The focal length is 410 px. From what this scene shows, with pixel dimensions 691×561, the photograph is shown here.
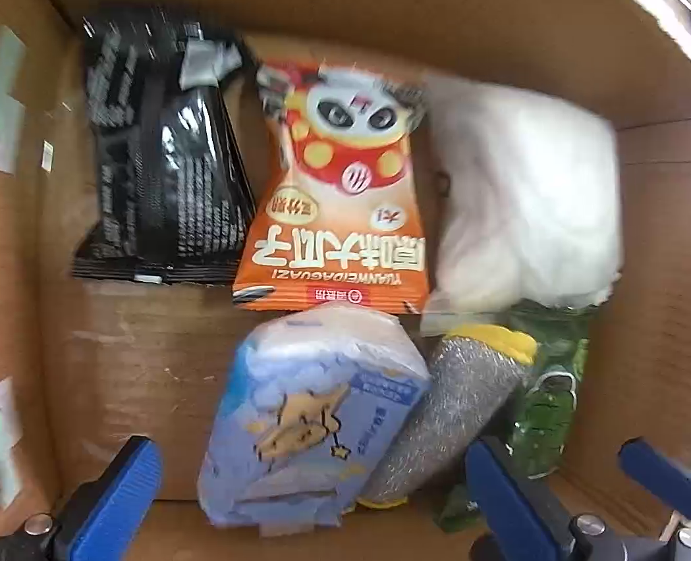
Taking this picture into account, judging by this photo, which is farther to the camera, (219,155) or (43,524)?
(219,155)

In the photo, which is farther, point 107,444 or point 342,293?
point 107,444

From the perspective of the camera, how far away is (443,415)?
5.81 inches

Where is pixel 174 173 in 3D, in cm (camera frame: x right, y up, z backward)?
(-7.1, 4.7, -15.4)

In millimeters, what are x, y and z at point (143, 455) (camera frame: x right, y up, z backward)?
(-55, -47, -93)

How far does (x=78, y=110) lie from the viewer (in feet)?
0.551

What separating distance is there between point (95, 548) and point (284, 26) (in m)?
0.233

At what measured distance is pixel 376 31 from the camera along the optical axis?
0.612 feet

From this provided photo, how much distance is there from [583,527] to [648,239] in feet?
0.613

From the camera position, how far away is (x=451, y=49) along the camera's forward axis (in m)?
0.193

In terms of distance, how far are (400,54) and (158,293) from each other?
188 mm

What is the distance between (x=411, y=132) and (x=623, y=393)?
189mm

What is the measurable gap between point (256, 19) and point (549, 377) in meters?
0.229

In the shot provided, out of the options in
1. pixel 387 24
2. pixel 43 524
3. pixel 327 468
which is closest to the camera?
pixel 43 524

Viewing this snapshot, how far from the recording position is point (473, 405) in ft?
0.481

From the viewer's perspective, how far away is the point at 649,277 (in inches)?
7.19

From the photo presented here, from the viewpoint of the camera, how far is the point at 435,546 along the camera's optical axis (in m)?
0.164

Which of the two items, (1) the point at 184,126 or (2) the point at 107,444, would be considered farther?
(2) the point at 107,444

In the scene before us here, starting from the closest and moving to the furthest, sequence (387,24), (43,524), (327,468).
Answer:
(43,524), (327,468), (387,24)

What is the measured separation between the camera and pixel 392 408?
0.138 m

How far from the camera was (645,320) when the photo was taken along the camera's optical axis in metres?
0.184

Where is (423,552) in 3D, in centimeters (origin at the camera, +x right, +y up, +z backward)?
(4.1, -13.0, -16.1)

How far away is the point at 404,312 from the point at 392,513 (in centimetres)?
11.3
